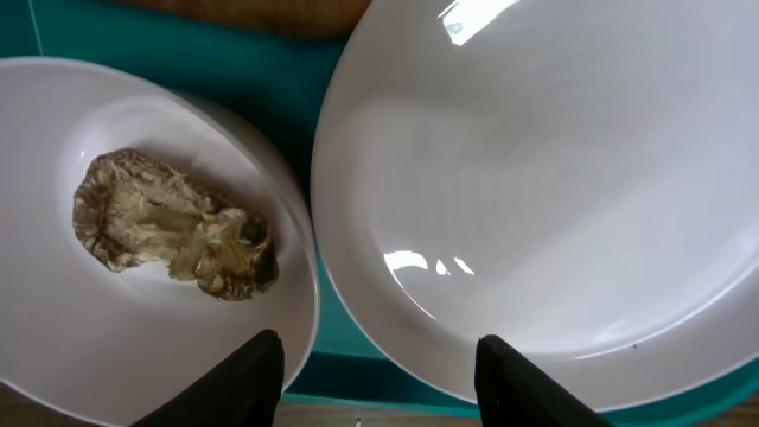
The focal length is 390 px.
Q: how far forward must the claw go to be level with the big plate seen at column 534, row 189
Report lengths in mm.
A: About 61 mm, forward only.
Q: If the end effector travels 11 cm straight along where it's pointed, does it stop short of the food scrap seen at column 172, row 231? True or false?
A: false
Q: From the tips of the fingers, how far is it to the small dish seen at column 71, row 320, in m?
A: The gap is 0.131 m.
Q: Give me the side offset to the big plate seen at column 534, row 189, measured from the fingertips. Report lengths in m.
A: Probably 0.058 m right.
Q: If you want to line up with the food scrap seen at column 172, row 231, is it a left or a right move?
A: It's left for the food scrap seen at column 172, row 231.
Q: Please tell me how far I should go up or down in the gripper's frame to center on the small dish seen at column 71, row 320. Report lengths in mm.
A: The gripper should go 30 mm down.
